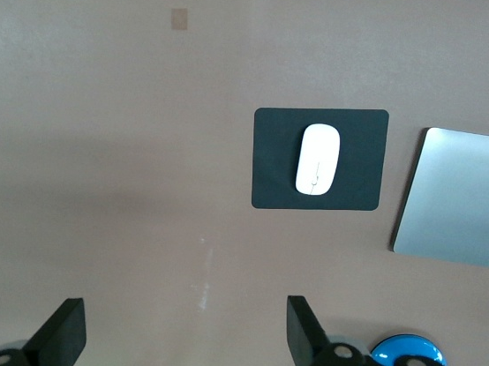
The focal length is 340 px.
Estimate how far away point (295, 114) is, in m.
0.533
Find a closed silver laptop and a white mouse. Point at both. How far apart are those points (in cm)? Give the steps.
Closed silver laptop: pixel (449, 197), depth ≈ 54.8 cm
White mouse: pixel (317, 160), depth ≈ 53.5 cm
Offset across the image ≈ 22.8 cm
Depth offset = 54.8 - 53.5 = 1.3 cm
Total distance = sqrt(offset across the image^2 + depth offset^2) = sqrt(22.8^2 + 1.3^2) = 22.8 cm
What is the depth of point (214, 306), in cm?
61.4
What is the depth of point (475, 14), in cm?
49.4
